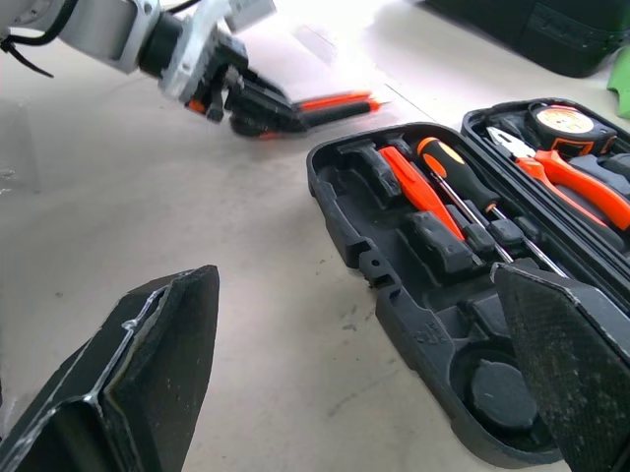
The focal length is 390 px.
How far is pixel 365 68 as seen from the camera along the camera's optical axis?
1.472ft

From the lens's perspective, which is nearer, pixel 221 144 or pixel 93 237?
pixel 93 237

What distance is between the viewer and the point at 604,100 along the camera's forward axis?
42.8 centimetres

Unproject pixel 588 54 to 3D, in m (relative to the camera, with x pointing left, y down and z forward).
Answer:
(-0.322, -0.211, 0.443)

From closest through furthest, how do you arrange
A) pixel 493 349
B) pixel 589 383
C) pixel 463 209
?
pixel 589 383 < pixel 493 349 < pixel 463 209

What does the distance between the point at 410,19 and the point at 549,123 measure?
30.4 centimetres

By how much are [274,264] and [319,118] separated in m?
0.160

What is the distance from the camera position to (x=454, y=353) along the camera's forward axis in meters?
0.203

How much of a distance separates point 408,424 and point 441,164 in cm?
19.4

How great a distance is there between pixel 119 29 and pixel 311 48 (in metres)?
0.251

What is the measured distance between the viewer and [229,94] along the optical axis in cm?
32.2

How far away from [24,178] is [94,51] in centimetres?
11.9

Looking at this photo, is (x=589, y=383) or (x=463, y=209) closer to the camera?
(x=589, y=383)

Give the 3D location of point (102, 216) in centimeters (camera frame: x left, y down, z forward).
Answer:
(15.5, -1.5, 29.2)

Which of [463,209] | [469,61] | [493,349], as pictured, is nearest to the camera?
[493,349]

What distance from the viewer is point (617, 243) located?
258 millimetres

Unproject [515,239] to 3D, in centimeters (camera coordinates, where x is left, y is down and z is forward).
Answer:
(-13.6, 0.2, 25.5)

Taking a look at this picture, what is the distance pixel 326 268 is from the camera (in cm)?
26.7

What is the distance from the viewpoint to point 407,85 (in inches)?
16.92

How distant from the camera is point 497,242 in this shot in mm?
257

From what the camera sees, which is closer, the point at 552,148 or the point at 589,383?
the point at 589,383

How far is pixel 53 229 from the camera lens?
28.2 cm

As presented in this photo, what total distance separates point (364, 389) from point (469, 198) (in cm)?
16.1
